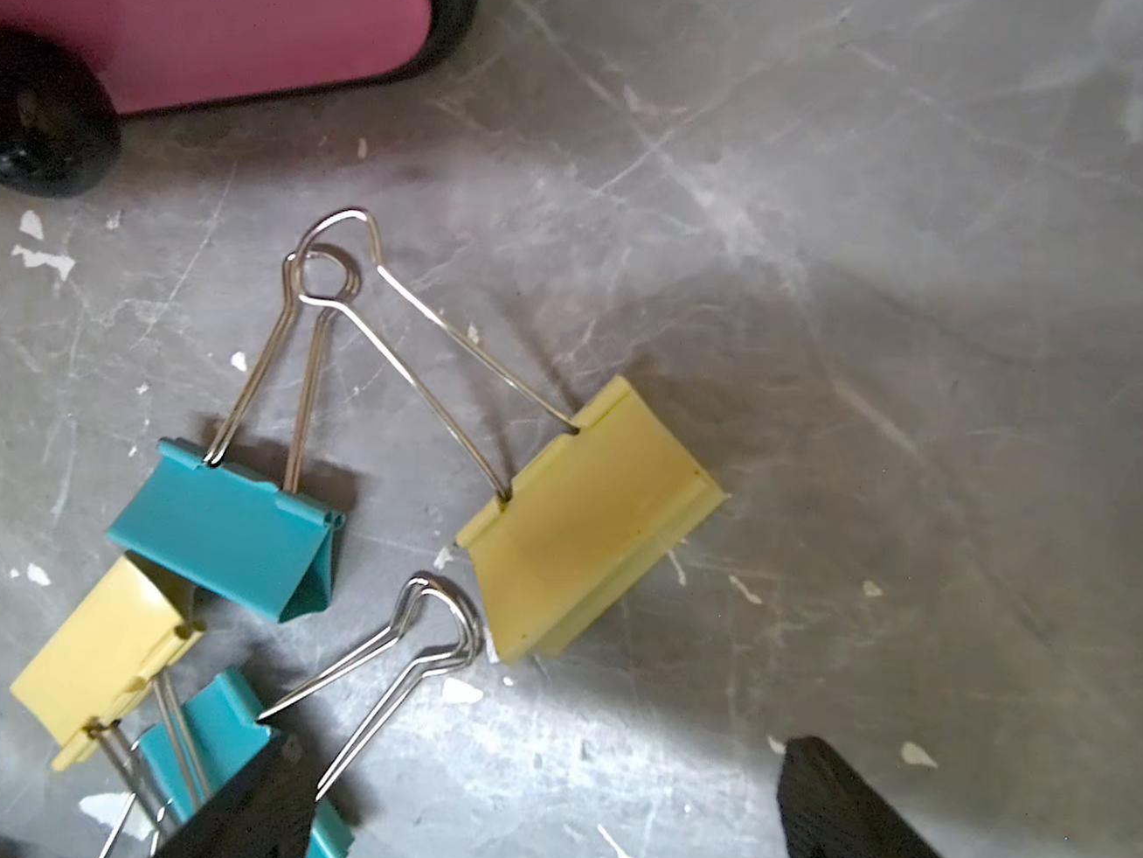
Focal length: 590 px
Horizontal centring requires the black knob located at <25, 109> to move toward the right.
If the teal clip located at <230, 528> were picked up and set down at the black knob located at <25, 109>, it would have traveled across the image to the left.
The direction the yellow clip located at <125, 634> must move sideways to be horizontally centred in the image is right.
Looking at the image, the black knob located at <25, 109> is positioned relative to the yellow clip located at <125, 634> in this vertical direction: up.
In image terms, the vertical direction the teal clip located at <230, 528> must move to reach the black knob located at <25, 109> is up.
